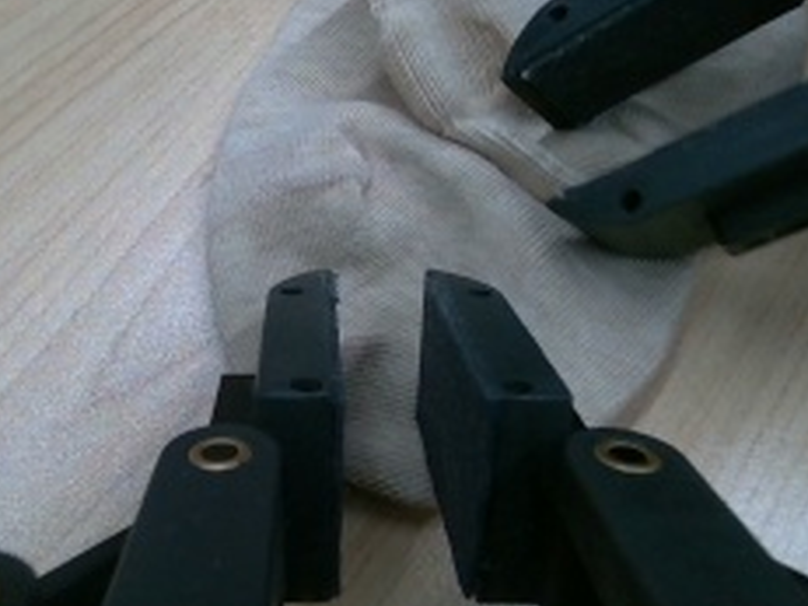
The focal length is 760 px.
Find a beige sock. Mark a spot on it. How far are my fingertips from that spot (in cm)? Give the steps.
Where the fingertips would meet: at (369, 345), depth ≈ 11.4 cm
Beige sock: at (393, 169), depth ≈ 11.4 cm
Forward = object depth - fingertip depth = 11.4 - 11.4 = 0.0 cm
Right of the fingertips ≈ 0.4 cm
Down from the fingertips ≈ -2.6 cm
Total distance = √(forward² + right² + down²) = √(0.0² + 0.4² + (-2.6)²) = 2.6 cm
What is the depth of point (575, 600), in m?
0.065
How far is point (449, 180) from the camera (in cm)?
11.1
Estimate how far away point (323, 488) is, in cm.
6.8
